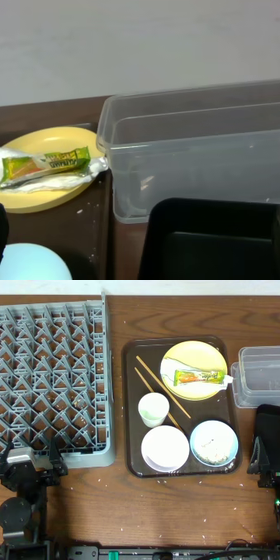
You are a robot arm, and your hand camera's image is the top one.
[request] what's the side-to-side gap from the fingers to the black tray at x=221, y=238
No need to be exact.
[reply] Right: 87 mm
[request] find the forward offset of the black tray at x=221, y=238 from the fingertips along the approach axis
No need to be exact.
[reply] 131 mm
